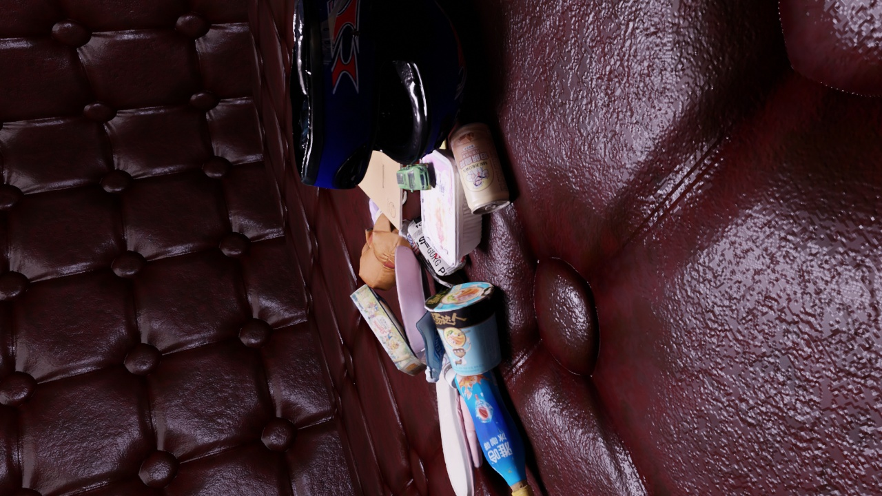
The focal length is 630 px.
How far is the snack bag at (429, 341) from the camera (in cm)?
104.9
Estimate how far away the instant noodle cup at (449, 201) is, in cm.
97.9
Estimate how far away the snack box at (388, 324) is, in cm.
130.5
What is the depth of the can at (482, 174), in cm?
86.6
